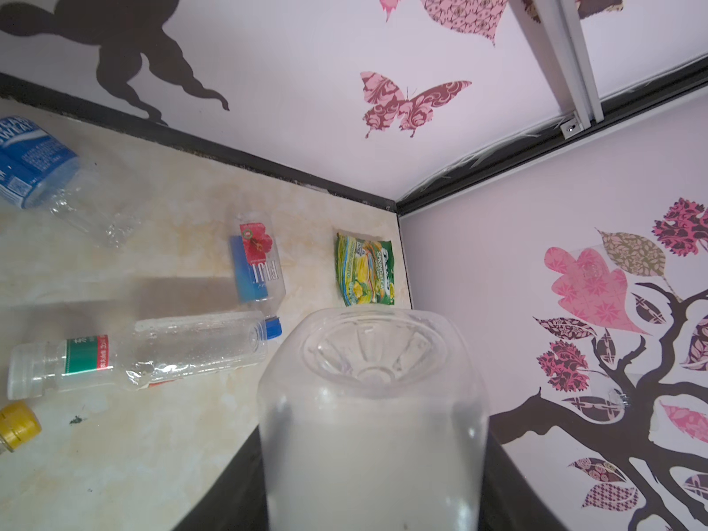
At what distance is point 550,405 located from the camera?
55.9 centimetres

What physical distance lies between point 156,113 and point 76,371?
30.5cm

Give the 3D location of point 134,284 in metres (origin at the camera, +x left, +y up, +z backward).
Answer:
(0.244, -0.019, -0.341)

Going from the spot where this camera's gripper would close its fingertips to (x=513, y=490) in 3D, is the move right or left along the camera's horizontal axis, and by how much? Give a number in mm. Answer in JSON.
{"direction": "right", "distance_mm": 29}

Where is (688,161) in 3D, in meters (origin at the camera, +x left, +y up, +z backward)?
(-0.526, 0.152, -0.435)

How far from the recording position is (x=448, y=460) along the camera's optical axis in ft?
0.220

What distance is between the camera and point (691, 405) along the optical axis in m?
0.431

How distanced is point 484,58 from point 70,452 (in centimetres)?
62.5

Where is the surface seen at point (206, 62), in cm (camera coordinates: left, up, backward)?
(17.6, 22.8, -35.3)

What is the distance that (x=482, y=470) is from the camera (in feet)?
0.221

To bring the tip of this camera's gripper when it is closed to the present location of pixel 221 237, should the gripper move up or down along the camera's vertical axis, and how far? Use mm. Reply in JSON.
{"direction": "up", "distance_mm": 84}

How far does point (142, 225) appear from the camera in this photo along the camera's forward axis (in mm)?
358

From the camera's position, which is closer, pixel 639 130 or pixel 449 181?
pixel 639 130

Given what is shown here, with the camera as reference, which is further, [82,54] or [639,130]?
[639,130]

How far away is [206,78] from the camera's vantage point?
1.222ft

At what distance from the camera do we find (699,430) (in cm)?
42.5

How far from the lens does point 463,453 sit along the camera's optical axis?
0.067 m

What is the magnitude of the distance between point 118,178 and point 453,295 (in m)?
0.643

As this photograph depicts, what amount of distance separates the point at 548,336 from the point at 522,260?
0.146 m

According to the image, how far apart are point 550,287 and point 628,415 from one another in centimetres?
22.1

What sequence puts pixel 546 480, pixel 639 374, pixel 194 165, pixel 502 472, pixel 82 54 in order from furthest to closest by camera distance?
pixel 546 480 > pixel 639 374 > pixel 194 165 > pixel 82 54 > pixel 502 472

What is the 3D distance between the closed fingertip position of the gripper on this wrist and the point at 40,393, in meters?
0.306

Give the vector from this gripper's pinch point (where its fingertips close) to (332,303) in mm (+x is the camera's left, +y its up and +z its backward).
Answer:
(40, -16, -442)

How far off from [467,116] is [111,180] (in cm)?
54.0

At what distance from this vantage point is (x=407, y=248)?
804mm

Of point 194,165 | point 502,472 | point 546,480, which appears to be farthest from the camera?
point 546,480

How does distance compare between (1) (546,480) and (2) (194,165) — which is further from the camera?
(1) (546,480)
